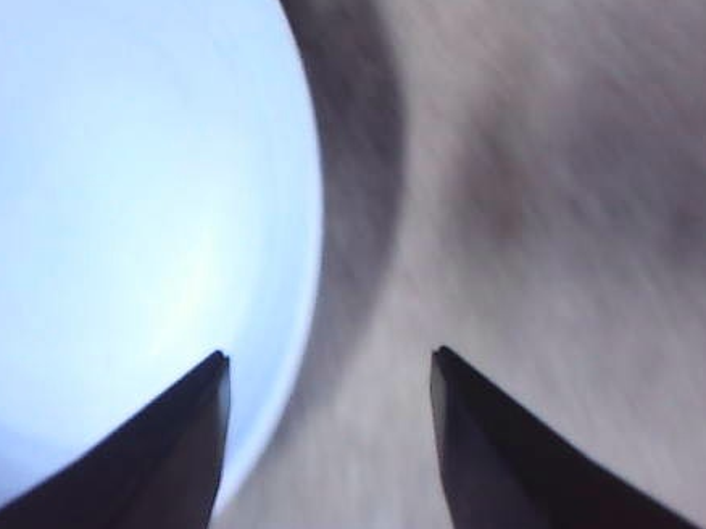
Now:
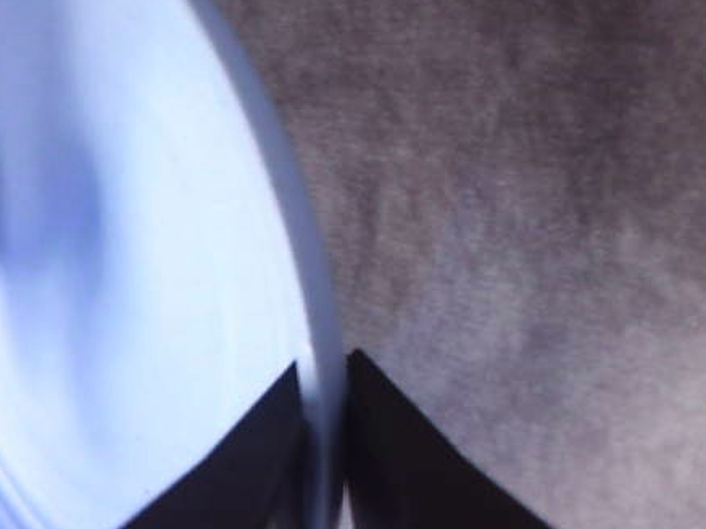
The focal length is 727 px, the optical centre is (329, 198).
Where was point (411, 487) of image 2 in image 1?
on the gripper
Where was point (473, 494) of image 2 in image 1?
on the gripper
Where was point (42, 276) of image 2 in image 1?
out of view
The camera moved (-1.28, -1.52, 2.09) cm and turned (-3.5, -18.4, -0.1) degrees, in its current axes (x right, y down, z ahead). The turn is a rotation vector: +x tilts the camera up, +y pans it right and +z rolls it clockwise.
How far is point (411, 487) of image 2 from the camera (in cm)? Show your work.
Match in image 1: it moves with the camera, so can't triangulate
Depth ≈ 7.9 cm
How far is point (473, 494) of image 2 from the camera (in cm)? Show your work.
Match in image 1: it moves with the camera, so can't triangulate
Depth ≈ 7.8 cm
